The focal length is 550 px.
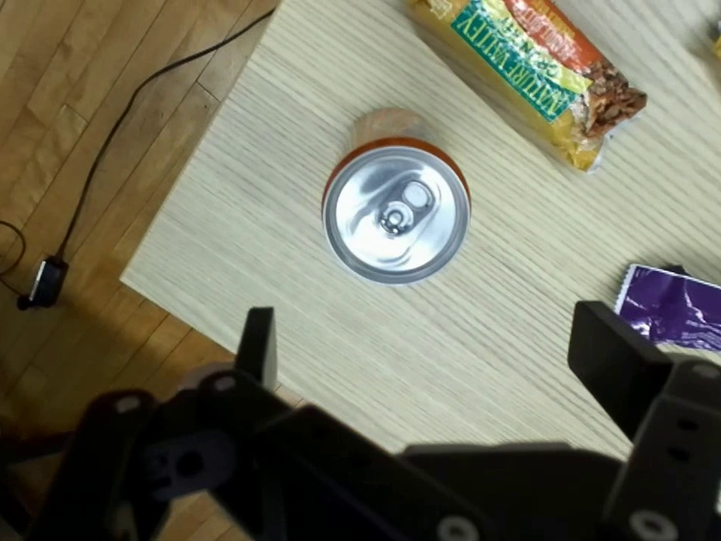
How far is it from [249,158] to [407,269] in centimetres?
13.8

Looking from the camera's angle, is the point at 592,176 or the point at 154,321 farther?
the point at 154,321

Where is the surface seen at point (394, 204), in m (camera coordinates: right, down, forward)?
(0.012, -0.024, 0.199)

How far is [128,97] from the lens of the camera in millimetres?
1008

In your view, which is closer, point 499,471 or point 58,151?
point 499,471

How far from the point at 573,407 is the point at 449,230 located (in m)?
0.203

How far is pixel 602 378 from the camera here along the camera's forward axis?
14.9 centimetres

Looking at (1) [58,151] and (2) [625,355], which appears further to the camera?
(1) [58,151]

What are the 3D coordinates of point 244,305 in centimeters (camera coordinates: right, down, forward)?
(-7.1, 2.1, 33.4)

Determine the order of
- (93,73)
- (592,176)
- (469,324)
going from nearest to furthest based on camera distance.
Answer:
(592,176) → (469,324) → (93,73)

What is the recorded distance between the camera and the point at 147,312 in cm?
116.8

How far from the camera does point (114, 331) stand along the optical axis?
3.897 feet

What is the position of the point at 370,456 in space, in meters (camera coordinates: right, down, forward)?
(0.002, 0.030, 0.088)

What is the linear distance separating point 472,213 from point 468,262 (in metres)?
0.029

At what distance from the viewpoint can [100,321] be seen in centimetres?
118.0

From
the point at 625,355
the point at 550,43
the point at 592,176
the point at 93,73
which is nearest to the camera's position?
the point at 625,355

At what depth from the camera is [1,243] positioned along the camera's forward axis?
1.126 metres

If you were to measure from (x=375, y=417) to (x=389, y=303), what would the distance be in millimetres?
81

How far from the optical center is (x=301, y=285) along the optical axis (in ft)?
1.077

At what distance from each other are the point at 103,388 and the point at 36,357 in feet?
0.550

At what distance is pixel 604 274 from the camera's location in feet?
1.045

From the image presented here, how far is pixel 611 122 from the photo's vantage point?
0.267 metres

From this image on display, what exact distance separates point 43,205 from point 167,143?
30.9 cm
